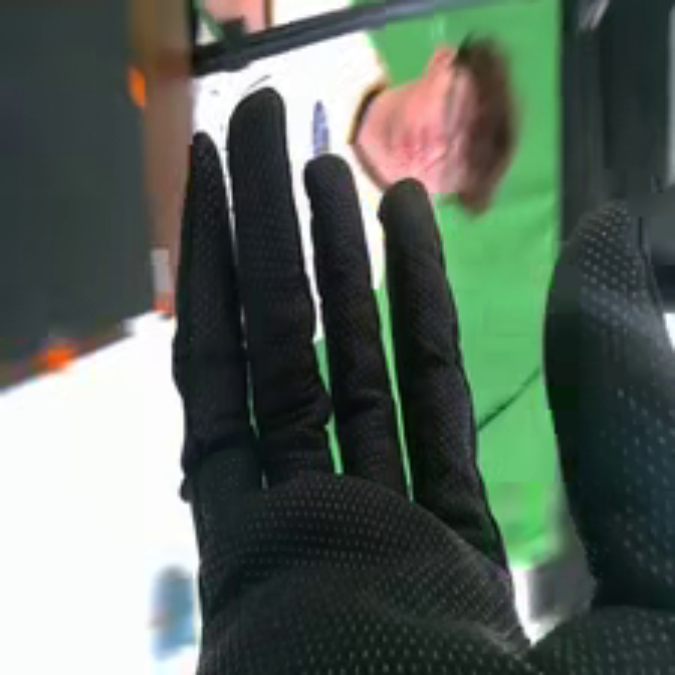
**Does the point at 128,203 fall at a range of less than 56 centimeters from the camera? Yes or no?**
Yes

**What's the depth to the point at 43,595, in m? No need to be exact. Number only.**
0.19

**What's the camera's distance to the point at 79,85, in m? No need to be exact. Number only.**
0.24

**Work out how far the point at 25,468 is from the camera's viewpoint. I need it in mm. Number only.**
184

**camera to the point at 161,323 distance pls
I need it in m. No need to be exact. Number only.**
0.33

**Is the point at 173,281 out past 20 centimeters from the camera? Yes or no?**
Yes

